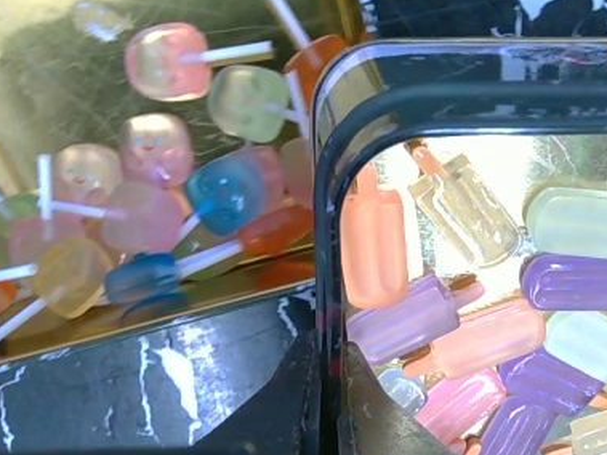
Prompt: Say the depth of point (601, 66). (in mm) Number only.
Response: 112

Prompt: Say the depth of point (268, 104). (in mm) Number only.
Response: 197

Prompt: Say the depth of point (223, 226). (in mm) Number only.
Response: 199

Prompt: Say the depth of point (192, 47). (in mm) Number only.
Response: 189

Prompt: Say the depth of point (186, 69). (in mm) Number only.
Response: 190

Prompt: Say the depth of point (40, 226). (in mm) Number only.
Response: 200

